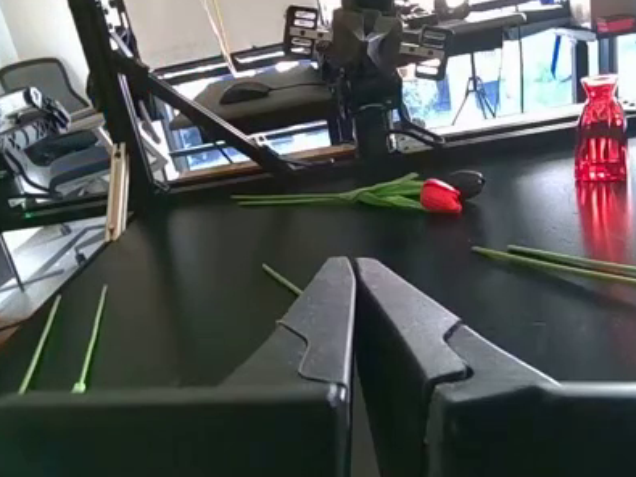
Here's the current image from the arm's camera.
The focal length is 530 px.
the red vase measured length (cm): 11.4
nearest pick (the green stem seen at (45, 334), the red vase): green stem
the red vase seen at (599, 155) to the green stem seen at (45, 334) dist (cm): 60.1
